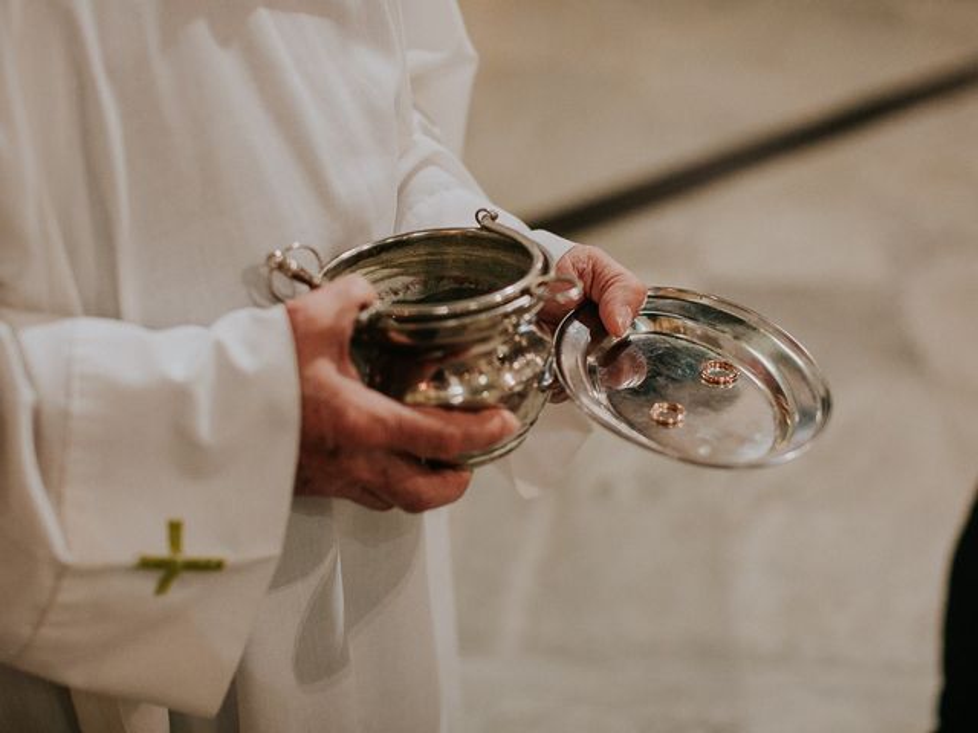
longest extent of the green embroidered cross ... 4.7 cm.
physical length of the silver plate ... 17.1 cm.
